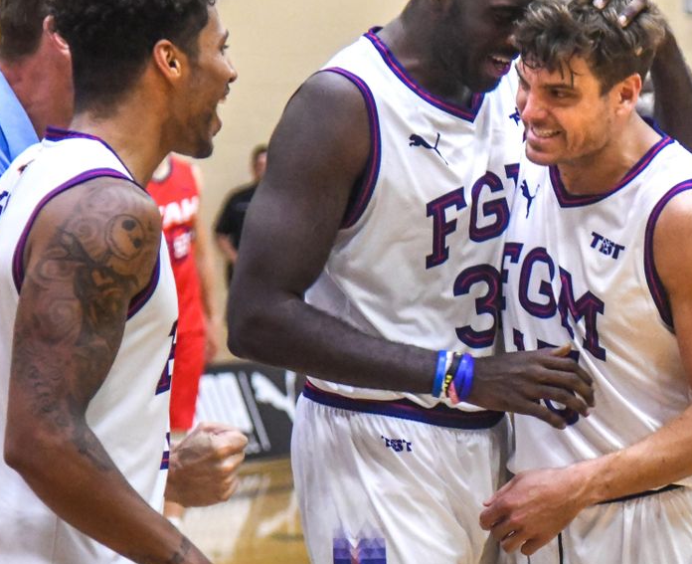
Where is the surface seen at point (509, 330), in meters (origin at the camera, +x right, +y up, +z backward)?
(0.33, -0.10, -7.13)

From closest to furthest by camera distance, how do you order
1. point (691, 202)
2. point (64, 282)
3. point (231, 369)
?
1. point (64, 282)
2. point (691, 202)
3. point (231, 369)

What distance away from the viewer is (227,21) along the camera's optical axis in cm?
2788

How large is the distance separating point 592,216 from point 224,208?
67.5 feet

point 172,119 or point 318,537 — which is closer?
point 172,119

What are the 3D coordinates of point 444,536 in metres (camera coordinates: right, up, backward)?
(0.20, -0.51, -6.96)

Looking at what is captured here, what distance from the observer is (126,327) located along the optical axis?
5.23 meters

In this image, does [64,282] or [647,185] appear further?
[647,185]

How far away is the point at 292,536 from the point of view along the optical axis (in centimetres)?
1865

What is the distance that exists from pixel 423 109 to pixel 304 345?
24.4 inches

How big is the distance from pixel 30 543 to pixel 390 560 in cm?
181

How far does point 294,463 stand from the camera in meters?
7.40

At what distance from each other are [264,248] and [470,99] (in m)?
0.68

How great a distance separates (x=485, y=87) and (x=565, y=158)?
0.52 m

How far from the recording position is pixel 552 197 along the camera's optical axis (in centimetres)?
704

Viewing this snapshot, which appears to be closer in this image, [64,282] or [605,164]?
[64,282]

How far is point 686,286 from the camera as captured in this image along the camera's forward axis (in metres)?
6.49

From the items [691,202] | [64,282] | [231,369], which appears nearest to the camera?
[64,282]

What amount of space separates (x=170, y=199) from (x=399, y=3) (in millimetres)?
12294

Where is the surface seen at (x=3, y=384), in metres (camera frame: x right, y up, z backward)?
(-0.51, -0.15, -5.21)

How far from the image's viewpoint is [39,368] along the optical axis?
16.2ft

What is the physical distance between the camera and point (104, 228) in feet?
16.5

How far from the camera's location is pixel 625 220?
264 inches
